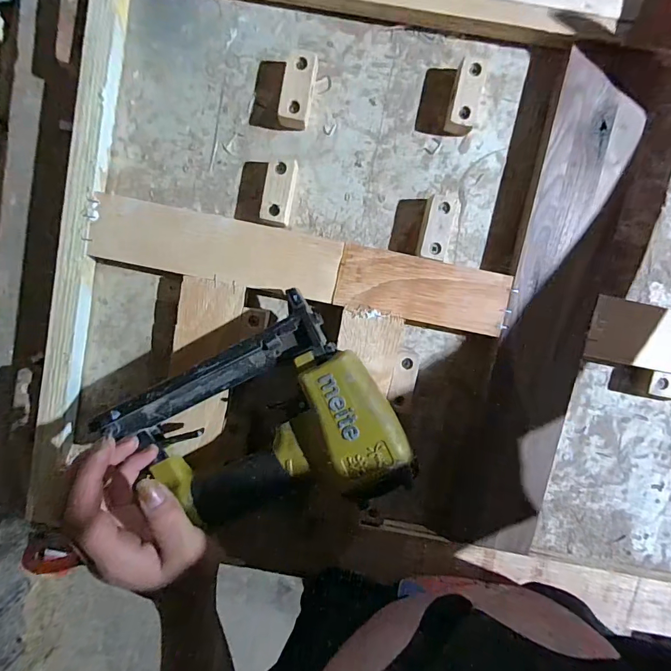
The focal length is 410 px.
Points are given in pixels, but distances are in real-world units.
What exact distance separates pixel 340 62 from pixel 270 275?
18.2cm

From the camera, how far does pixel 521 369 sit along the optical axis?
1.137 feet

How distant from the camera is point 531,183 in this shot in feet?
1.116

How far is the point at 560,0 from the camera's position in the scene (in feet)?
1.015

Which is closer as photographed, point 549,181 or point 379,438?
point 379,438

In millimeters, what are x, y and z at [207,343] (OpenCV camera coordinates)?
(-106, 7, 343)

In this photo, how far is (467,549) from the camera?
363 millimetres

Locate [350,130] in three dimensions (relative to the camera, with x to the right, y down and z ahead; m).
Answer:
(0.013, -0.170, 0.342)

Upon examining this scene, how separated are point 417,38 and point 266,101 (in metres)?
0.132

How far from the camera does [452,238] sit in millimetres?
352

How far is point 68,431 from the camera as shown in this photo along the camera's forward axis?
1.185ft

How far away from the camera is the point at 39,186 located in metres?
0.370

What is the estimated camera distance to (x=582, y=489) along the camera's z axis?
1.229 feet

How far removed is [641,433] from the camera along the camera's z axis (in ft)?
1.212

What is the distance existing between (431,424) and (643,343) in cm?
18.6

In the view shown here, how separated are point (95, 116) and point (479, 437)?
1.331 ft

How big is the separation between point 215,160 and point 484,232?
234 mm

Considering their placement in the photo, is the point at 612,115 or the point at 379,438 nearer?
the point at 379,438

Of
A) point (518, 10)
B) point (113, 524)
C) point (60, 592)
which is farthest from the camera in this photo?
point (60, 592)

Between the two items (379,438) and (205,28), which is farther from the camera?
(205,28)

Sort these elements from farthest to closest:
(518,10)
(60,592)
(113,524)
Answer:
(60,592), (518,10), (113,524)

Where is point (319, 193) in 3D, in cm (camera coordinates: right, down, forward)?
(-1.3, -12.0, 34.8)

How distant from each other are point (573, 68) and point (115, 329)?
42.6cm
